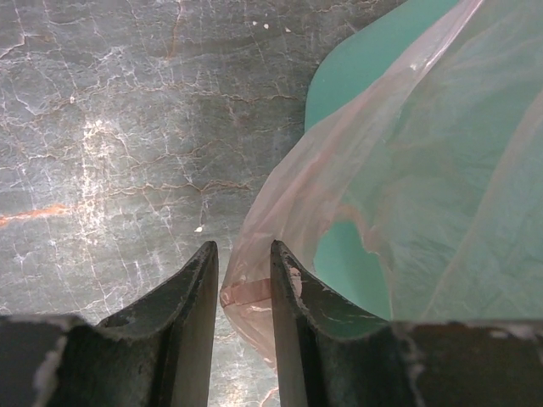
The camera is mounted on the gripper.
From the camera, the point at (x=179, y=267) is more distant than the point at (x=324, y=287) by 14 centimeters.
Measured from the camera, the point at (x=296, y=114) is 24 centimeters away.
In this image, the depth of the point at (x=268, y=84) is roughly 23 centimeters.
